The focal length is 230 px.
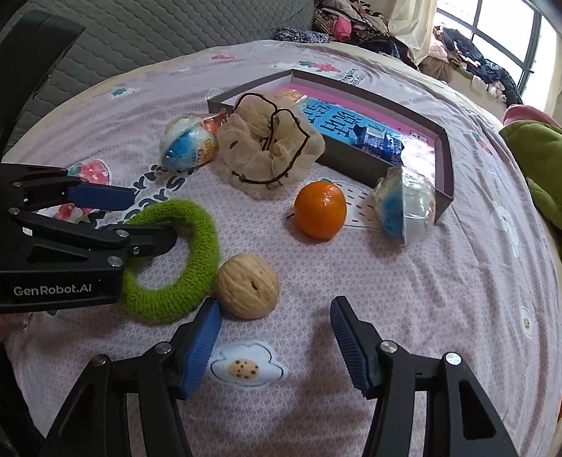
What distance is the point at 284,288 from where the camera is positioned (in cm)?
13.1

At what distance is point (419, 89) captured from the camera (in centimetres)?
52.2

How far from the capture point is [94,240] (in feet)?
0.256

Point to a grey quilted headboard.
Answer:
[147, 22]

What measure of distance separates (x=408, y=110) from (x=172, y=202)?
1.259 feet

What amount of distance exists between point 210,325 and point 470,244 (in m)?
0.237

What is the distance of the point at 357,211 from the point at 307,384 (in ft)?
0.441

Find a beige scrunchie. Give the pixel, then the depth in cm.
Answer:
(270, 143), 19.2 cm

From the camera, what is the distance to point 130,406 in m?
0.075

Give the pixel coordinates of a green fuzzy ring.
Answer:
[174, 257]

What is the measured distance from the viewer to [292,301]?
12.7 cm

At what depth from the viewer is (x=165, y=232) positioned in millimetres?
130

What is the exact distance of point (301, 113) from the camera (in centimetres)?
19.5

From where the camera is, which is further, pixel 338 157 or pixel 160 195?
pixel 338 157

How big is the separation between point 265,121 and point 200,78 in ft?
1.036

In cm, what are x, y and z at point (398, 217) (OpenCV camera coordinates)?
(7.8, -0.8, 14.2)

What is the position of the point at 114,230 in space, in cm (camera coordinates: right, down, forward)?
(-8.3, 0.0, 9.5)

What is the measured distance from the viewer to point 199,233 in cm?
12.6

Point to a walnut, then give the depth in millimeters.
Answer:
(248,285), 109 millimeters

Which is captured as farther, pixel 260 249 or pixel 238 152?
pixel 238 152
